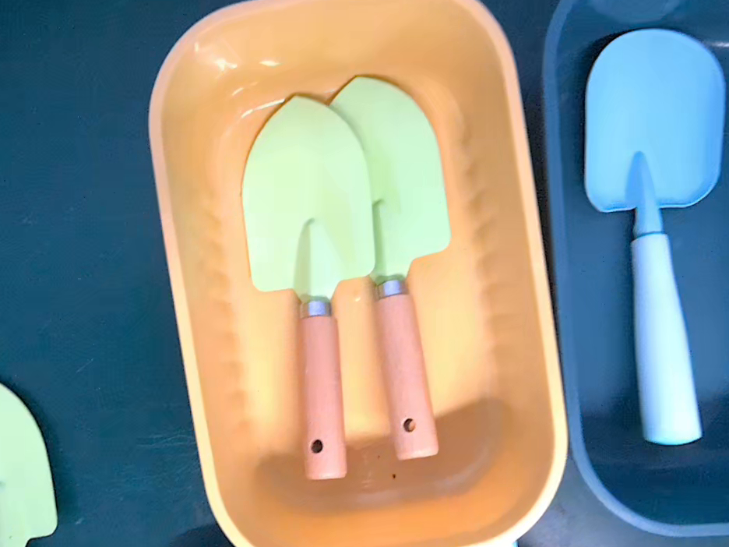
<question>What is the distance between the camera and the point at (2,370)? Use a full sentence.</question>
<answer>The point at (2,370) lies at roughly 0.288 meters from the camera.</answer>
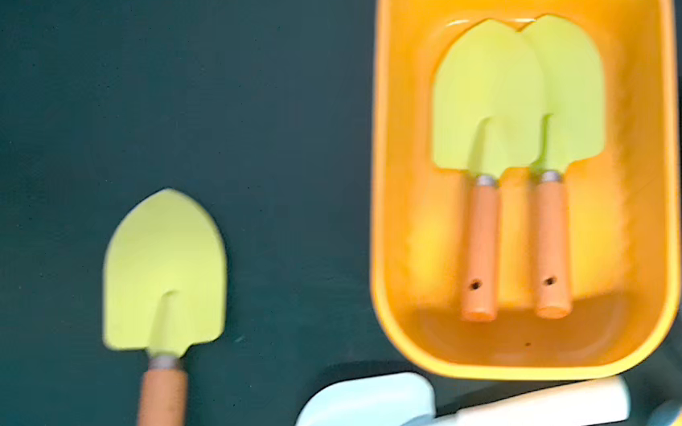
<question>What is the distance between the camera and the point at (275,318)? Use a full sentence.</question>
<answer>The point at (275,318) lies at roughly 0.362 meters from the camera.</answer>
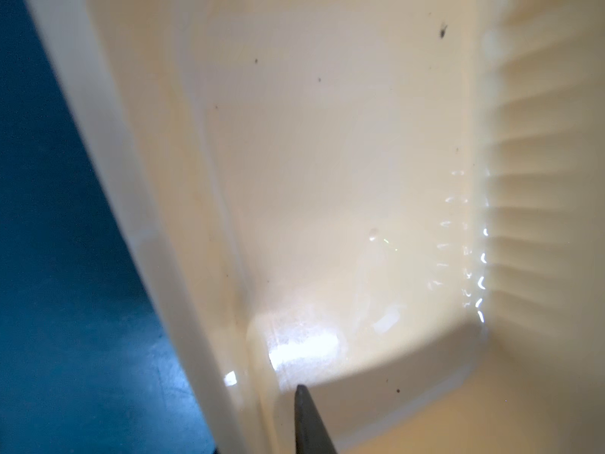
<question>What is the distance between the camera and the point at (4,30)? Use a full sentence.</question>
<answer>The point at (4,30) lies at roughly 0.068 meters from the camera.</answer>
